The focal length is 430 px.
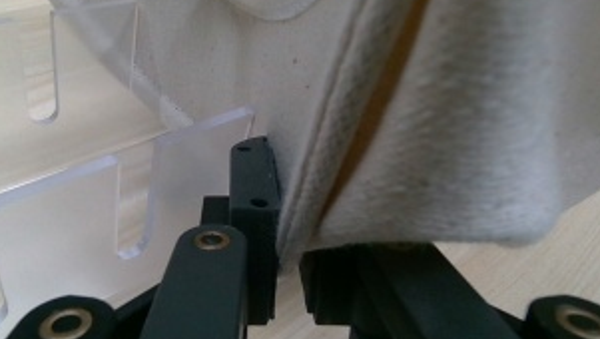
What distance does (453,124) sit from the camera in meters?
0.064

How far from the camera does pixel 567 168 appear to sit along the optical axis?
7.4cm

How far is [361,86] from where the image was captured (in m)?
0.066

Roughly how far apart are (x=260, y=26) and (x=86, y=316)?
0.226ft

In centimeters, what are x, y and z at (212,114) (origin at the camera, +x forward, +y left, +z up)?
(12.9, 2.7, 1.7)

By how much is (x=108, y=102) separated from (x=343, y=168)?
0.122 metres

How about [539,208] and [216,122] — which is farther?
[216,122]

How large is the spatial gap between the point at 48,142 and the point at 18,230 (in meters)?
0.079

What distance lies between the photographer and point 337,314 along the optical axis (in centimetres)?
8.9

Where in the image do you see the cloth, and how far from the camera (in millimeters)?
[429,108], 63 millimeters

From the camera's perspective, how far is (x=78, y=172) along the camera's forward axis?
0.089 metres

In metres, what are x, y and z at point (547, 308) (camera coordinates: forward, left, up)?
(0.066, -0.036, -0.020)

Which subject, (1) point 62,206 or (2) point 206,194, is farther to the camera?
(2) point 206,194

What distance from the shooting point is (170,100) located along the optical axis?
0.153 metres

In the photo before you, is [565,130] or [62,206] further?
[62,206]

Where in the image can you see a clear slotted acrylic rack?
(10, 198)

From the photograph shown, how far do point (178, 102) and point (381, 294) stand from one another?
0.104m

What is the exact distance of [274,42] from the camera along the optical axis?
0.309ft

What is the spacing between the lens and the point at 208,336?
2.10 inches
